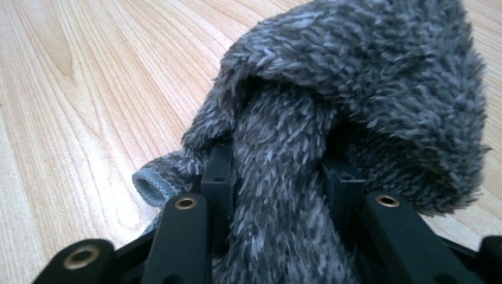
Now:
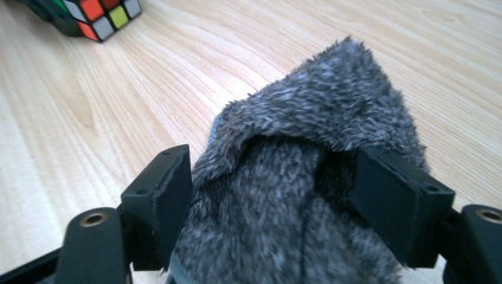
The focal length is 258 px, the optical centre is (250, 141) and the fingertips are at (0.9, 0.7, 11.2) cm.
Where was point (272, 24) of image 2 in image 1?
out of view
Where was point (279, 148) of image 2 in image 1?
[283, 93]
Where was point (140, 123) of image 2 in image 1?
[125, 73]
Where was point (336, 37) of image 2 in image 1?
out of view
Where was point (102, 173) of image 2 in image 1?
[77, 126]
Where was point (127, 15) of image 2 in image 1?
out of view
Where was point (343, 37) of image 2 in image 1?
out of view
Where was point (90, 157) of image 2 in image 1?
[65, 108]
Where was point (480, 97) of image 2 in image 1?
out of view
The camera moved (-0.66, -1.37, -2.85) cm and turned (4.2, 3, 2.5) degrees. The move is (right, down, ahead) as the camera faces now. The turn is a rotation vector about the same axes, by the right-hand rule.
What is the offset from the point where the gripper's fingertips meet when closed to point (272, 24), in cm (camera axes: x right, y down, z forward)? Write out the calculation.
Match in image 1: out of view, so can't triangulate
Depth by eye ≈ 23.7 cm
Right of the camera ≈ 2.1 cm
Down from the camera ≈ -10.9 cm
Offset = (right, down, depth) - fingertips = (2.1, -10.9, 23.7) - (0.9, 0.7, 11.2) = (1.2, -11.6, 12.5) cm
Between the fingers? no
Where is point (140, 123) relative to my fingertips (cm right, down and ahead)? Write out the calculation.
Match in image 1: (125, 73)
Lens distortion: small
With the camera's turn undone = (125, 73) rotated by (-4.2, -3, -2.5) degrees = (108, 97)
Shift in x = 108 - 140 = -32 px
Pixels from centre = 108 - 250 = -142 px
Depth = (focal length * move right - pixels from centre * move ahead) / shift = (258 * (-0.66) - (-142) * (-2.85)) / (-32) = (-170.28 - 404.7) / (-32) = -574.98 / (-32) = 18.0 cm
Right of the camera = (x - centre x) * depth / focal length = (140 - 250) * 18.0 / 258 = -7.7 cm
Down from the camera = (y - centre y) * depth / focal length = (123 - 141) * 18.0 / 258 = -1.3 cm
Offset = (right, down, depth) - fingertips = (-7.7, -1.3, 18.0) - (0.9, 0.7, 11.2) = (-8.6, -2.0, 6.8) cm
Between the fingers? no
